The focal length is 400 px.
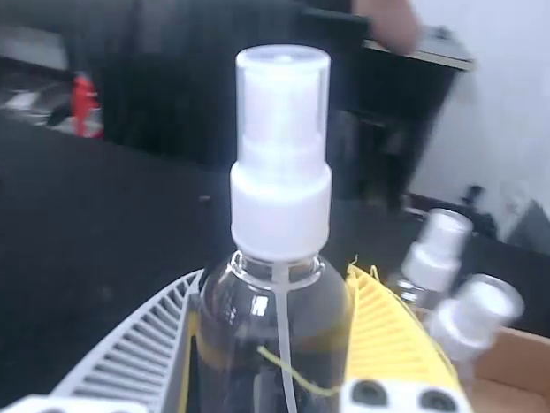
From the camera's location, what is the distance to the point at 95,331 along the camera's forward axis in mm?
283

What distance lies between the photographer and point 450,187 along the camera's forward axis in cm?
153.5

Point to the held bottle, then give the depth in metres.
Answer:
[275,306], 0.094 metres

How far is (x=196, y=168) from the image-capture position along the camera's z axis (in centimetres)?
47.5

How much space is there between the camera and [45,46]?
208.0cm

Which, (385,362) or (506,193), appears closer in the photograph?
(385,362)

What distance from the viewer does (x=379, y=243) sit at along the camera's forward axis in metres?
0.422

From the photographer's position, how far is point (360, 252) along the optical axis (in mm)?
403

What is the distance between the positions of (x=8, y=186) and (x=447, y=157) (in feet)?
4.659

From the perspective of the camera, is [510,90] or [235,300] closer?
[235,300]

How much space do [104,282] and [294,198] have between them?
0.279 metres

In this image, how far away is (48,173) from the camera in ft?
1.371

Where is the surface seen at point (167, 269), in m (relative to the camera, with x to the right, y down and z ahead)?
(-0.092, 0.054, 0.340)

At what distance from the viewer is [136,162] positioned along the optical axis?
463 mm

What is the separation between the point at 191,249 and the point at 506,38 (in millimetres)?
1318

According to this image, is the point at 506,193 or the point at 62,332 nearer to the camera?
the point at 62,332

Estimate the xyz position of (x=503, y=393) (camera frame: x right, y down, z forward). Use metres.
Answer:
(0.170, 0.140, 0.304)
